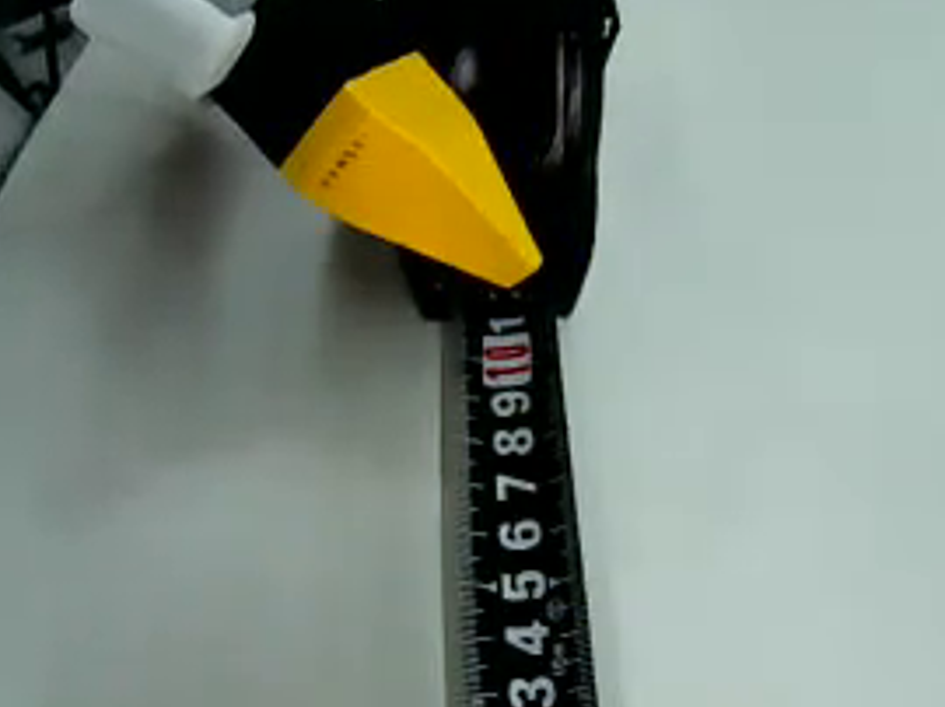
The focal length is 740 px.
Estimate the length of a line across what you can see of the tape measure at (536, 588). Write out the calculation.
Actual span ≈ 2.1 cm
Endpoints: (459, 593), (581, 586)
Apparent span = √((581 - 459)² + (593 - 586)²) = 122 px
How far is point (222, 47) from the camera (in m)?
0.106
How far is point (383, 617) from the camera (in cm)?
14.9
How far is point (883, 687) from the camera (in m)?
0.141
